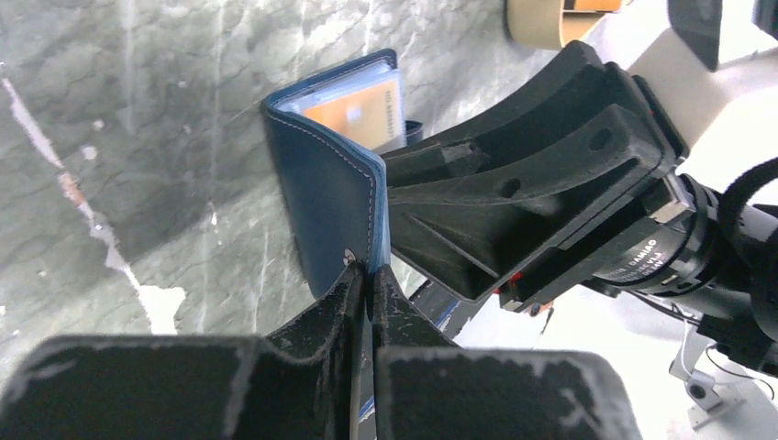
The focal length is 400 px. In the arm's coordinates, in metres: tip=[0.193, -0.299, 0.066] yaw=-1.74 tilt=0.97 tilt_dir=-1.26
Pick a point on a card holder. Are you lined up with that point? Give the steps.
Card holder: pixel (330, 170)
Where the gripper would land, going straight down: (328, 248)
Error right in the picture ≈ 0.000 m
Error up in the picture ≈ 0.035 m
Picture right, in the arm's axes = (cos(yaw), sin(yaw)) = (cos(-1.74), sin(-1.74)) = (-0.168, -0.986)
Picture up, in the arm's axes = (-sin(yaw), cos(yaw)) = (0.986, -0.168)
Move = error right × picture right + error up × picture up = 0.000 × (-0.168, -0.986) + 0.035 × (0.986, -0.168) = (0.035, -0.006) m
Target = tip + move = (0.193, -0.299) + (0.035, -0.006) = (0.228, -0.305) m
Distance to move = √(0.035² + (-0.006)²) = 0.036 m
Lined up (within 0.02 m)? 0.036 ≥ 0.02, so no
